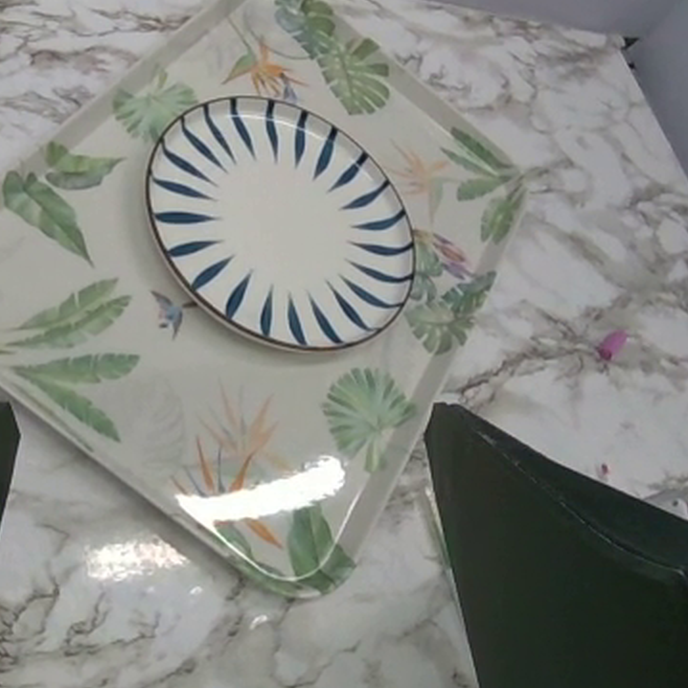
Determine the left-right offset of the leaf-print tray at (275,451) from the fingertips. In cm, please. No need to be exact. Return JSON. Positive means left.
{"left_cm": -2}
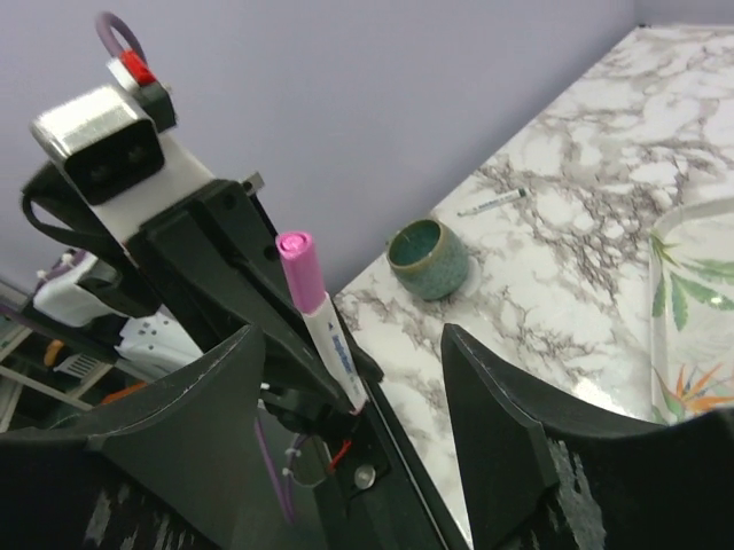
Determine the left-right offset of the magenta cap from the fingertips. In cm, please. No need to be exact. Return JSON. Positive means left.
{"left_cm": 2}
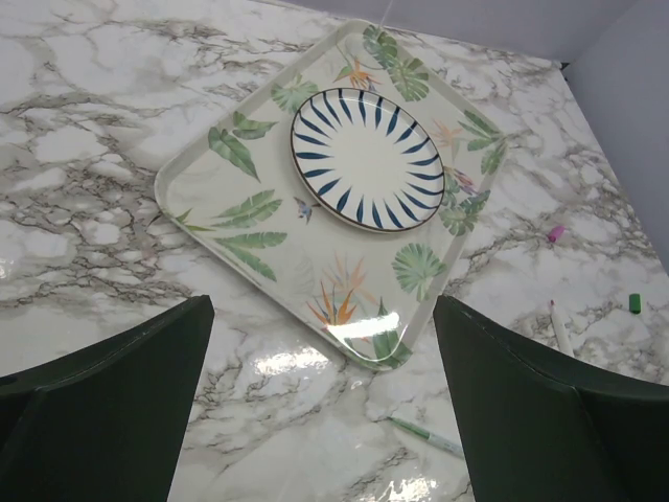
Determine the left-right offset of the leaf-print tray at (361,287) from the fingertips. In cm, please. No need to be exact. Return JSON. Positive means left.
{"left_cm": -3}
